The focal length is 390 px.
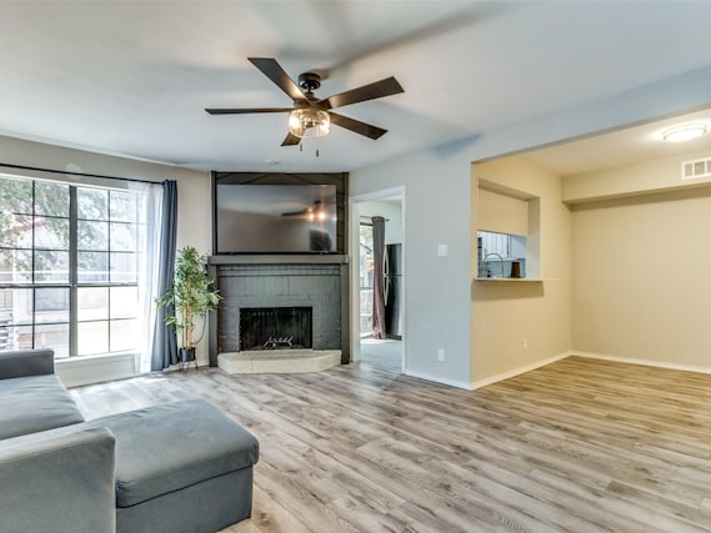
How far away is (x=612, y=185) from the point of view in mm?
5126

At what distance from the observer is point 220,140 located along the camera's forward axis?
3.99 metres

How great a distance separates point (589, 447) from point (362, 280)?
16.7 feet

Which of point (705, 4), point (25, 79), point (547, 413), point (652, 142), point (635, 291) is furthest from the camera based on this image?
point (635, 291)

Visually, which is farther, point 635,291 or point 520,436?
point 635,291

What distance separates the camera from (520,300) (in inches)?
189

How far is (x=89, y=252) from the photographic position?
4.43m

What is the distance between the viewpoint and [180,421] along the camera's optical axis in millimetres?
2062

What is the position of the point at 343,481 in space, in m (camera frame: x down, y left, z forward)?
(1.27, 0.08, 2.28)

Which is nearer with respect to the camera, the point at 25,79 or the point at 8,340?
the point at 25,79

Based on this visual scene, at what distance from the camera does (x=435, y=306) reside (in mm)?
4370

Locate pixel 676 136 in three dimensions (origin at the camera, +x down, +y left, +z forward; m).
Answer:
(-1.27, -3.14, 3.82)

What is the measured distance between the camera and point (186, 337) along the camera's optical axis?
4.94 metres

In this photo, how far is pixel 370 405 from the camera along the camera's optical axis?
11.8ft

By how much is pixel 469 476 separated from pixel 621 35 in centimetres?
276

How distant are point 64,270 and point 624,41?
5.41m

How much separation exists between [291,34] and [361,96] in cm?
53

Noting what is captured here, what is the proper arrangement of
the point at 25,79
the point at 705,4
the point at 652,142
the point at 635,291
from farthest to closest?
the point at 635,291, the point at 652,142, the point at 25,79, the point at 705,4

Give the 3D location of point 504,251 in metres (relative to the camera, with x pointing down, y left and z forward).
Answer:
(-0.22, -2.19, 5.72)

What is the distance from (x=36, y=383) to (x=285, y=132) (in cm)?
287

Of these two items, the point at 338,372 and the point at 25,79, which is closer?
the point at 25,79

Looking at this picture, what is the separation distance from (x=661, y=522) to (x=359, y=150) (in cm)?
389

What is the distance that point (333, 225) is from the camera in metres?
5.37
